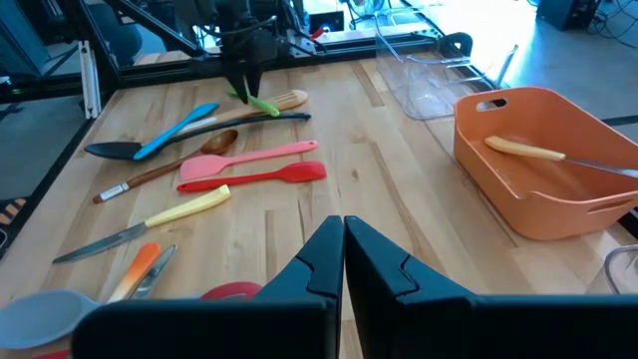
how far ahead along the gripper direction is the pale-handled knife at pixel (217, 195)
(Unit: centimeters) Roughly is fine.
29cm
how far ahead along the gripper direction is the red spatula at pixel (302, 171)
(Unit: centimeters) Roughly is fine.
34cm
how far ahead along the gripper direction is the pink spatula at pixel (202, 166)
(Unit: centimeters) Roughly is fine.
36cm
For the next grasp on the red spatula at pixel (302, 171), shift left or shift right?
left
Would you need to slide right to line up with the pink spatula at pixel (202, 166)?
no
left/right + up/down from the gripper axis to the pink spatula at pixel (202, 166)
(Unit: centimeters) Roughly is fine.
left 18cm / down 10cm
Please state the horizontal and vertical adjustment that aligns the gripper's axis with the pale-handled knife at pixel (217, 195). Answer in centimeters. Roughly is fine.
left 14cm / down 12cm
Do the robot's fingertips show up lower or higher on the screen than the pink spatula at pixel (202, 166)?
lower
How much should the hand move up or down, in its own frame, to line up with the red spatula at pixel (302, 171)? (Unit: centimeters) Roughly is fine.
down 10cm
